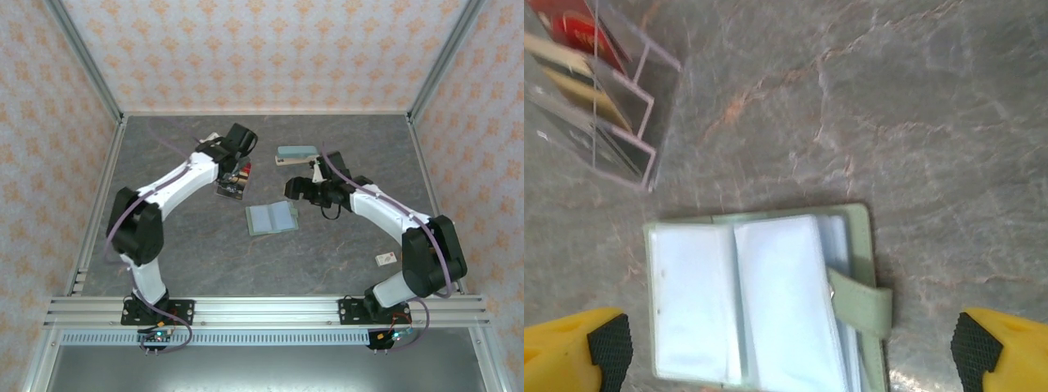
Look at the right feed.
Q: what is distance of the sage-green wallet seen at column 769, row 307 to the camera
Report lengths in centimetres. Just the number.
A: 19.7
Q: Is the camera more than 40 cm away from the spot at pixel column 676, row 323? Yes or no?
A: no
Q: Which is the more faraway one, the spot at pixel column 665, row 168 or the spot at pixel column 885, row 283?
A: spot at pixel column 665, row 168
Q: I want to know how far the spot at pixel column 1017, row 387 is from the camera. Report lengths in centimetres. Just the number.
A: 6.9
Q: what is distance of the spot at pixel column 627, row 99 to the camera
Report lengths in centimetres. Just the number.
A: 23.3
